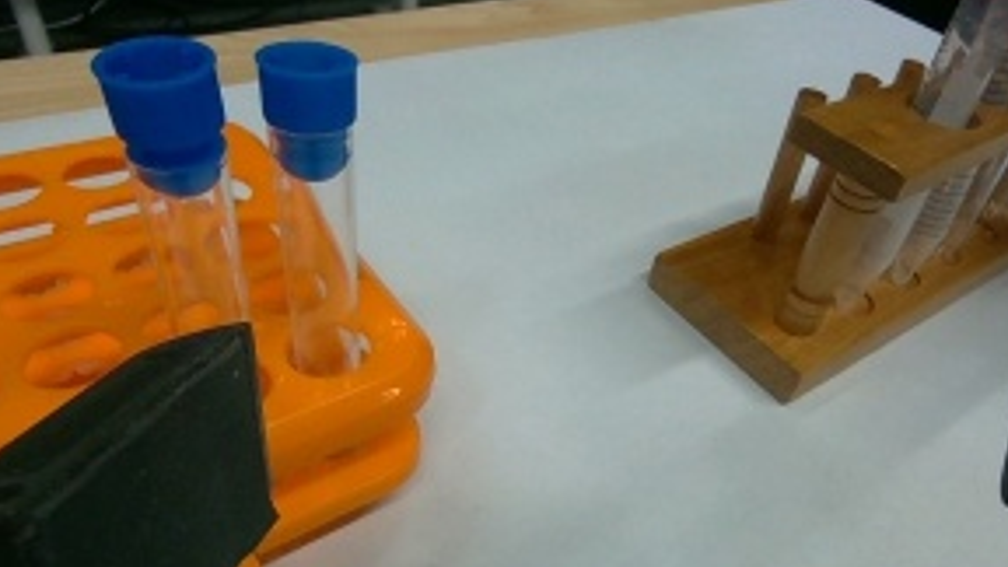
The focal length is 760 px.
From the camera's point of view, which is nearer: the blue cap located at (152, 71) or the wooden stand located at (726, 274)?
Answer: blue cap
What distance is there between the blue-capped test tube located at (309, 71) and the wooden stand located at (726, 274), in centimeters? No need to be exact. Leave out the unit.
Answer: 17
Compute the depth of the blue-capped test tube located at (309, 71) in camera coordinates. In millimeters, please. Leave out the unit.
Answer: 122
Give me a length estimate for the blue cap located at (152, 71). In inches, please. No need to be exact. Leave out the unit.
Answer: 1
